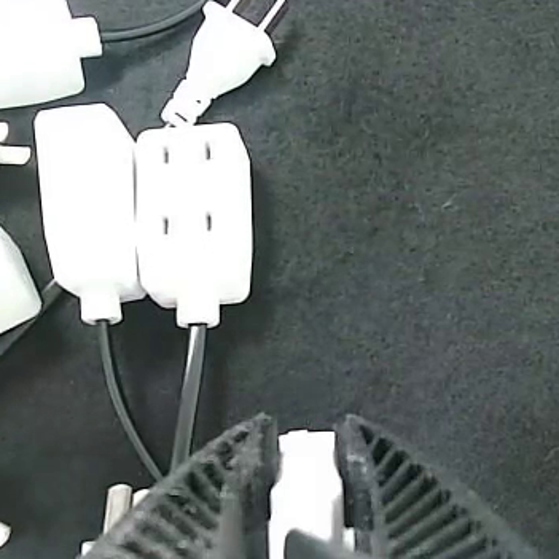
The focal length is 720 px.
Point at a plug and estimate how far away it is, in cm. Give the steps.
Pixel: (230, 51)
Opposite edges: (192, 43), (259, 69)
Size in the image = √((259 − 192)² + (69 − 43)²) = 72 px
Actual size ≈ 2.1 cm
Distance from the camera = focal length × actual size / size in the image = 720 × 2.1 / 72 = 21.0 cm
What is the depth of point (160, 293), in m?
0.20
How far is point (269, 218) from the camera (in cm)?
21.7
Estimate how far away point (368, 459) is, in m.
0.12
